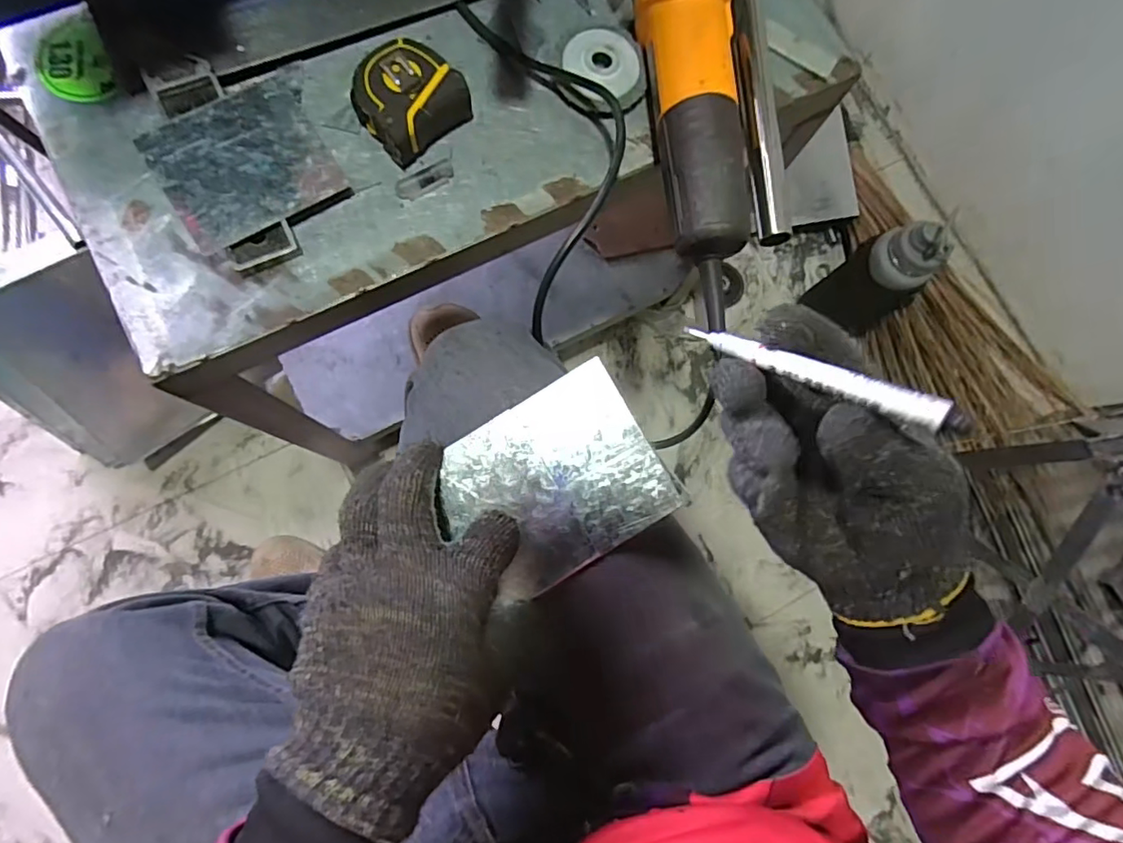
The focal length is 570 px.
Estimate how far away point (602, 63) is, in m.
0.438
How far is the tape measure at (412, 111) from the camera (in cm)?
41.6
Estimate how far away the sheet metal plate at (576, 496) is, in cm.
32.9
